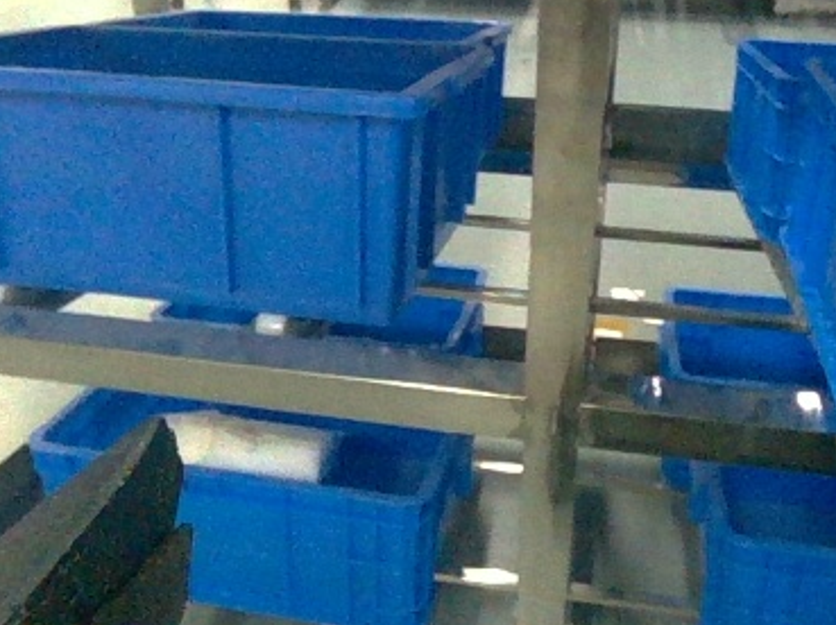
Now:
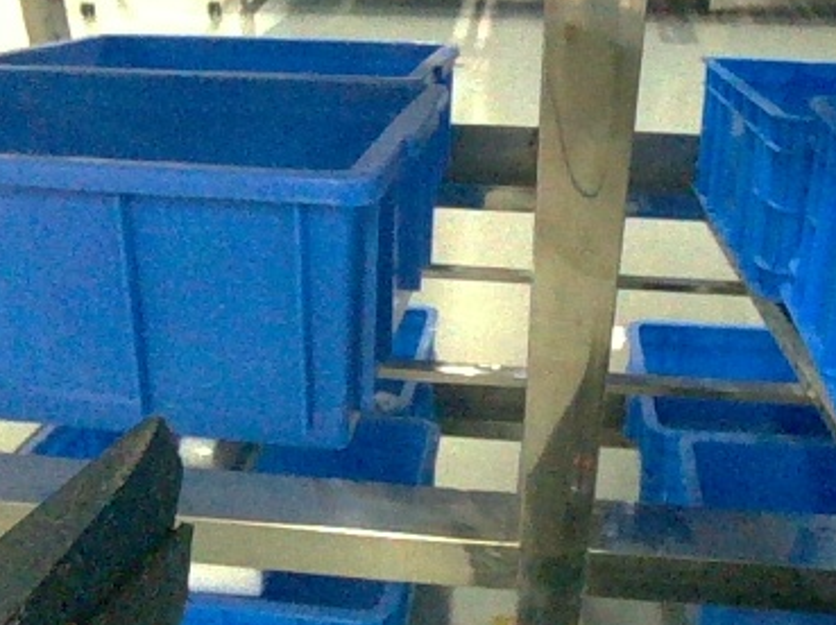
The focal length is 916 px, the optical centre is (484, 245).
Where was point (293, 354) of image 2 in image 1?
[350, 242]
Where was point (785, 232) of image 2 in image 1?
[785, 182]
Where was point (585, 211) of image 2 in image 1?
[574, 108]
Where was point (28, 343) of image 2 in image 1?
[141, 229]
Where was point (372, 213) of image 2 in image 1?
[417, 128]
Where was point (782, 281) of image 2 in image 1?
[781, 225]
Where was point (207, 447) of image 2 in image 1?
[279, 322]
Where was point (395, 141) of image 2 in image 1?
[442, 77]
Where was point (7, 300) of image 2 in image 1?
[127, 193]
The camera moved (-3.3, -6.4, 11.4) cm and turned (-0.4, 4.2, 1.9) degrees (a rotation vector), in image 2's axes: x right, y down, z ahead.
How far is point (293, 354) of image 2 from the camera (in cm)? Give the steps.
Same point in image 1: (350, 242)
Lens distortion: small
With the camera's turn undone = (350, 242) rotated by (0.4, -4.2, -1.9) degrees = (280, 241)
Disparity in y = 241 - 354 = -113 px
Pixels from centre = 241 - 245 = -4 px
Depth = (focal length · move down - pixels from centre · move ahead) / disparity = (916 · (-6.4) - (-4) · 11.4) / (-113) = (-5862.4 - (-45.6)) / (-113) = -5816.8 / (-113) = 51.5 cm
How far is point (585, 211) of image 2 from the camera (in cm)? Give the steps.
Same point in image 1: (574, 108)
Lens distortion: small
With the camera's turn undone = (574, 108) rotated by (0.4, -4.2, -1.9) degrees = (502, 100)
Disparity in y = 100 - 211 = -111 px
Pixels from centre = 100 - 245 = -145 px
Depth = (focal length · move down - pixels from centre · move ahead) / disparity = (916 · (-6.4) - (-145) · 11.4) / (-111) = (-5862.4 - (-1653)) / (-111) = -4209.4 / (-111) = 37.9 cm
